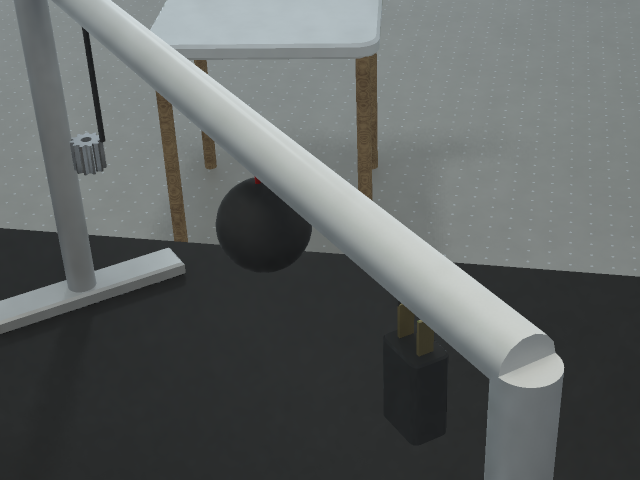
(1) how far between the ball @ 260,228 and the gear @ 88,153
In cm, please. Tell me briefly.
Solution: About 24.3 cm.
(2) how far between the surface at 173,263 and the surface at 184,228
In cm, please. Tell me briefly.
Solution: About 136.8 cm.
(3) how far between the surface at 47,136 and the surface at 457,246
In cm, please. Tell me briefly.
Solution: About 155.4 cm.
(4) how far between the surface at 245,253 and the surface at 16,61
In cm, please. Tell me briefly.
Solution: About 290.8 cm.
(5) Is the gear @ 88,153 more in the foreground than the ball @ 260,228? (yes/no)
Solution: no
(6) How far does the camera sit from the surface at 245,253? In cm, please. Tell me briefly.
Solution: It's roughly 47.1 cm from the lens.
